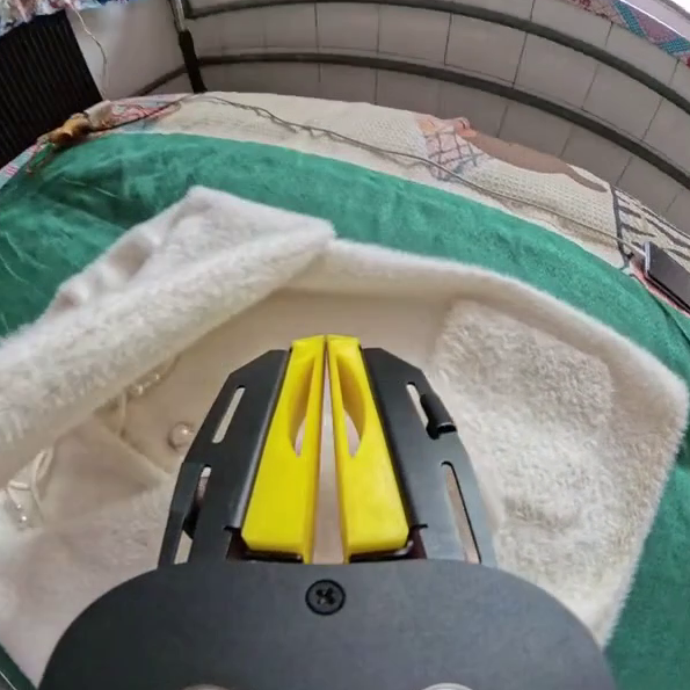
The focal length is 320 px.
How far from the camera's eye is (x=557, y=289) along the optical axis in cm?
27.4

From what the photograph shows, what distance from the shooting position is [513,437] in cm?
20.7

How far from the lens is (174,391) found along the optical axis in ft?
0.761

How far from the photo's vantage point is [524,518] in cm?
18.2

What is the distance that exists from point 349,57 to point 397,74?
17.4 centimetres

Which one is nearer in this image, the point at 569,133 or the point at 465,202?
the point at 465,202

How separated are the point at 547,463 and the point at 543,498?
2.5 centimetres

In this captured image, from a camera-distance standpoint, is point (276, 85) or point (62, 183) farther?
point (276, 85)

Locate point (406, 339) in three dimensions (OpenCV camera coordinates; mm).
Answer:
(46, -5, 240)

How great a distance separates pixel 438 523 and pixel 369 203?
12.83 inches

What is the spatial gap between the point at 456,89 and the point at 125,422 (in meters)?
1.176

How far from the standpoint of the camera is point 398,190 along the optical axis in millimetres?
339

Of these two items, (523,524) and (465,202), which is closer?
(523,524)

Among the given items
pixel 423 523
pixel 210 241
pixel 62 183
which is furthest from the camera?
pixel 62 183

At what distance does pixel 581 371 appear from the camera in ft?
0.722

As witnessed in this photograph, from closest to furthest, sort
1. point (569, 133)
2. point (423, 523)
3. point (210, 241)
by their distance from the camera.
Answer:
point (423, 523)
point (210, 241)
point (569, 133)

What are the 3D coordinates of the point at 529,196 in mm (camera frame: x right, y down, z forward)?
(243, -194, 363)

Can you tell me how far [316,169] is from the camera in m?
0.356

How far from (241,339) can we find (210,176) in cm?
25.6

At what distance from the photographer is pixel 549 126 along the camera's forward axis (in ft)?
2.518

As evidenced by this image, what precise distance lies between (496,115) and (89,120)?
113.2cm

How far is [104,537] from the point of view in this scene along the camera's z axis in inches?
7.15

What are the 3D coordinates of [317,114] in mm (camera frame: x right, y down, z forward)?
(-45, -393, 473)
